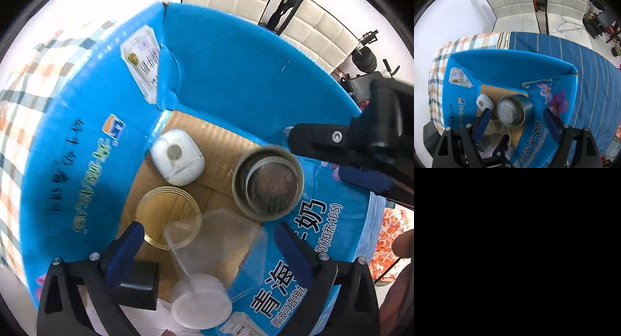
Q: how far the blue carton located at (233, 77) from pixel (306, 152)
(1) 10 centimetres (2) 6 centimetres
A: 1
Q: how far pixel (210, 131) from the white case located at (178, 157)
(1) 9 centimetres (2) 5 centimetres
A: 2
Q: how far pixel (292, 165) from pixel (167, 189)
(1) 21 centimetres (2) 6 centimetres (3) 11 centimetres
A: 3
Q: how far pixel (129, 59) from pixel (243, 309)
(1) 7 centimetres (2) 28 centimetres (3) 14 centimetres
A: 2
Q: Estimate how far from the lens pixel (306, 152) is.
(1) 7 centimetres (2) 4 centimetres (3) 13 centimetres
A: 1
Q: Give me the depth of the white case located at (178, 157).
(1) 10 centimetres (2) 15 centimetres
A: 2
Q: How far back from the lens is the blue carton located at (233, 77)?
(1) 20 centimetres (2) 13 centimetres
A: 2
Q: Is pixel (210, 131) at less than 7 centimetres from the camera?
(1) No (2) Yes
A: 1
